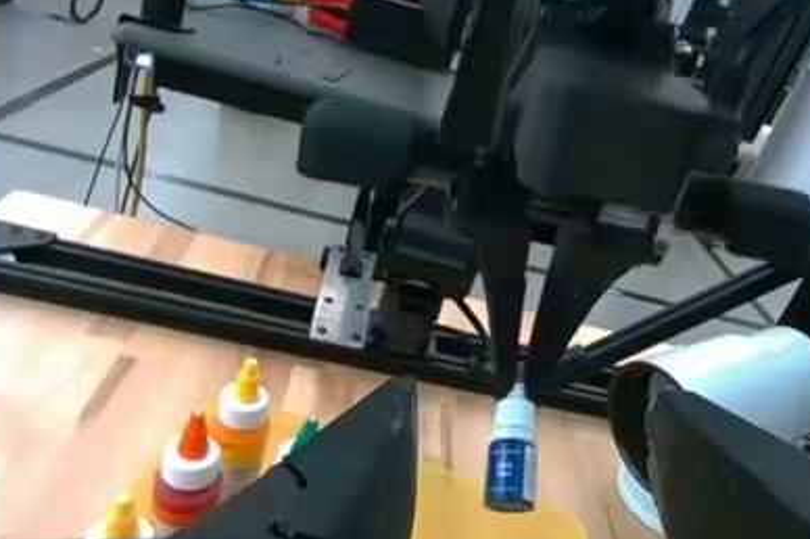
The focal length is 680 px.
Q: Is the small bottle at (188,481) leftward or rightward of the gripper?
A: Looks like left.
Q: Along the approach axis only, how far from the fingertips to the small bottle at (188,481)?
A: 7.4 in in the pointing direction.
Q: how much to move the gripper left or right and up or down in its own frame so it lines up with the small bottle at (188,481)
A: You'd move 6.2 in to the left and 5.9 in down.
